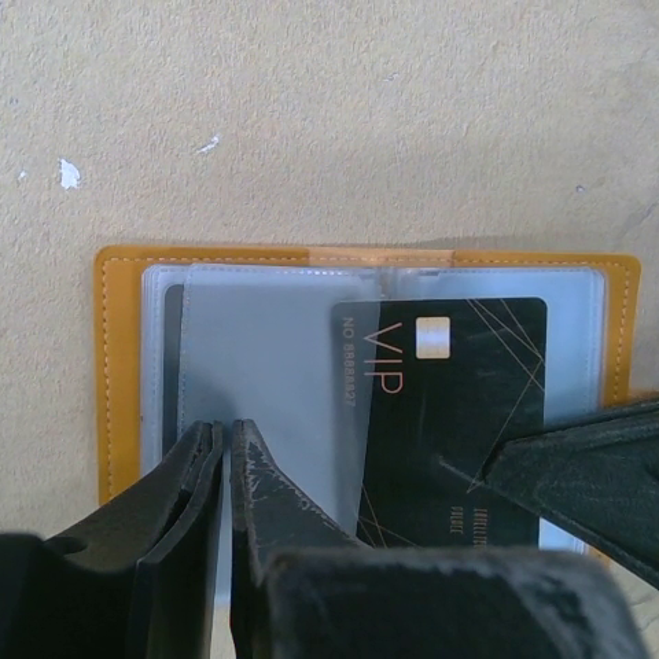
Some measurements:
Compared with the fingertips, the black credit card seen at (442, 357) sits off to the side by 6 centimeters to the right.
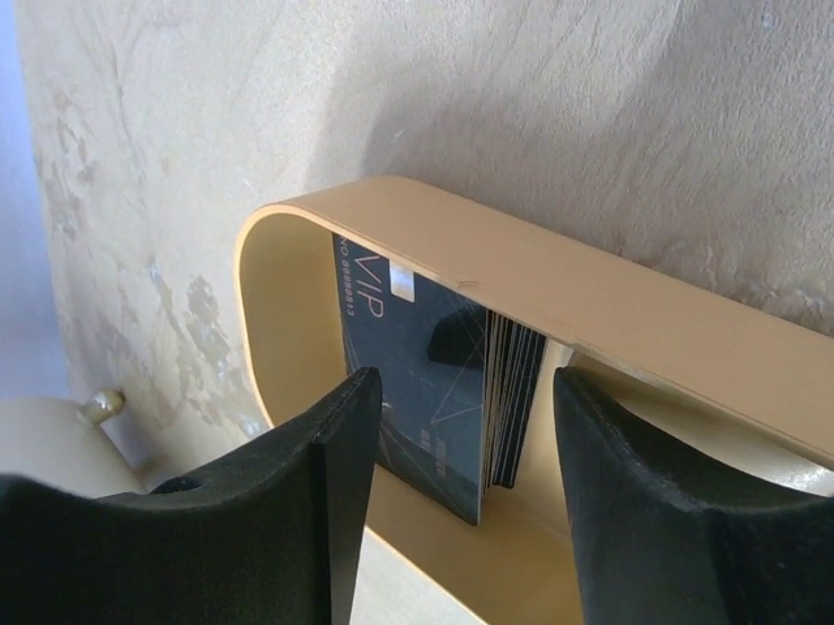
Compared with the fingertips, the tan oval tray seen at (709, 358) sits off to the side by 4 centimeters to the right.
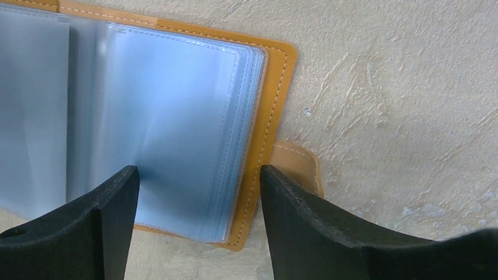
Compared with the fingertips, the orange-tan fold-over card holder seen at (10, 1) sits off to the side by 8 centimeters to the left.
